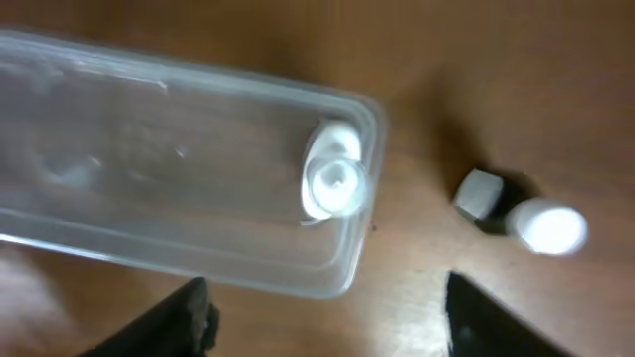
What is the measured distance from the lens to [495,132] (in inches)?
11.49

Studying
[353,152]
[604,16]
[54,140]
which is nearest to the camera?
[353,152]

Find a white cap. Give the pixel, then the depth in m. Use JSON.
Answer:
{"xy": [541, 227], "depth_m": 0.192}

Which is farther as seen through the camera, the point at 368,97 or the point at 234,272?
the point at 234,272

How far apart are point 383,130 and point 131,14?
0.820ft

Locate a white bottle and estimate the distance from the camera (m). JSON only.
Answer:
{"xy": [332, 183], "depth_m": 0.195}

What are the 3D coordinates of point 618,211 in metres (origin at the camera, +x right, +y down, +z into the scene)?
(0.286, 0.032, 0.300)

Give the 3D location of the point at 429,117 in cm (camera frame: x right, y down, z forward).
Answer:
(10.4, -5.4, 29.2)

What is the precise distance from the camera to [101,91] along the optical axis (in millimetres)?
298

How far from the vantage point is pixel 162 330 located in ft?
0.221

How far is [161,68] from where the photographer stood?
293 millimetres

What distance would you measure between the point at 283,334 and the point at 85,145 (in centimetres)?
27.1

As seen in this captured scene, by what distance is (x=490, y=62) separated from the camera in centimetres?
28.2

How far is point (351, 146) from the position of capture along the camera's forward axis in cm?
19.9

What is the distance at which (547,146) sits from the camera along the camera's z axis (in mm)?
292

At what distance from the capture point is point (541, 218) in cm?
19.1

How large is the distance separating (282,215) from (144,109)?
163 millimetres

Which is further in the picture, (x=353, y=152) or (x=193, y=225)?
(x=193, y=225)

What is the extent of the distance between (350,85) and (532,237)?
0.599 feet
